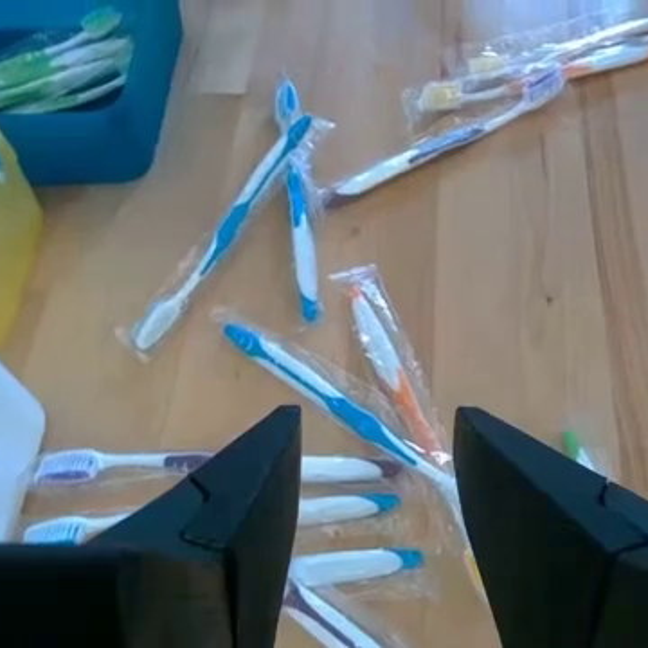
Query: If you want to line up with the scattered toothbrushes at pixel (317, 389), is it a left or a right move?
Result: Left.
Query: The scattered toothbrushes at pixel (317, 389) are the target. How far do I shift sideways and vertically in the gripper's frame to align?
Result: Left: 0.5 in; down: 3.1 in.
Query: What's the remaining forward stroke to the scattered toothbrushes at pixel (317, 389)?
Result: Approximately 7.1 in.
